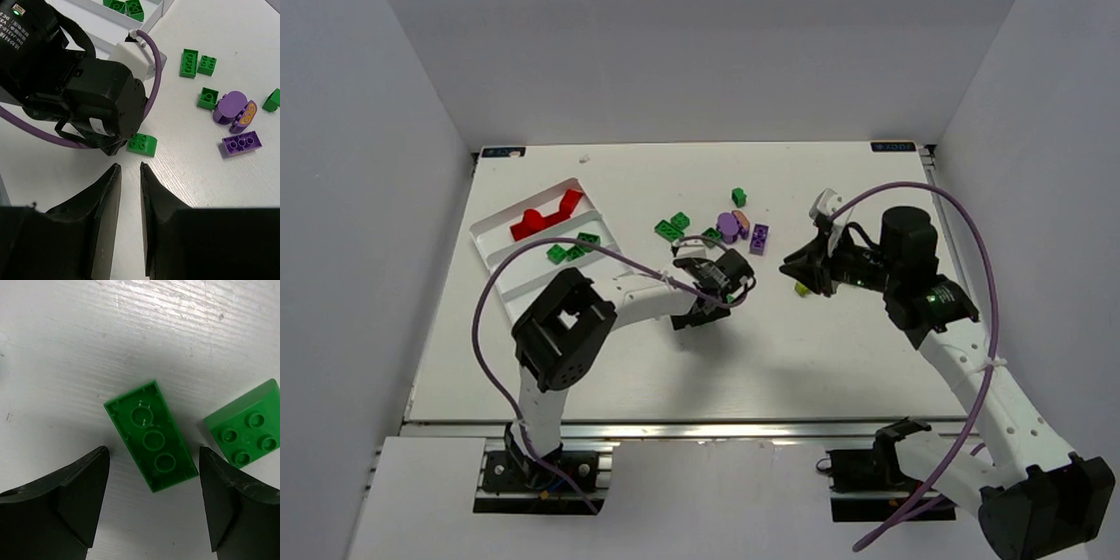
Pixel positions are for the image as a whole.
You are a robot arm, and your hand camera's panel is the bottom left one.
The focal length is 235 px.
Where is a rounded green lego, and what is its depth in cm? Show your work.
Pixel: (249, 432)
Opposite edges: (237, 398), (269, 452)
Size in pixels = sqrt((269 - 237)^2 + (452 - 398)^2) = 63 px
True size ≈ 3.5 cm
Distance = focal length * true size / size in pixels = 235 * 3.5 / 63 = 13.1 cm
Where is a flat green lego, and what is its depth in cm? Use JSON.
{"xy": [151, 437], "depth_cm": 13.6}
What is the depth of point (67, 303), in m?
0.121
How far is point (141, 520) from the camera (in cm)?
17.0
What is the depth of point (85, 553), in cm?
10.4
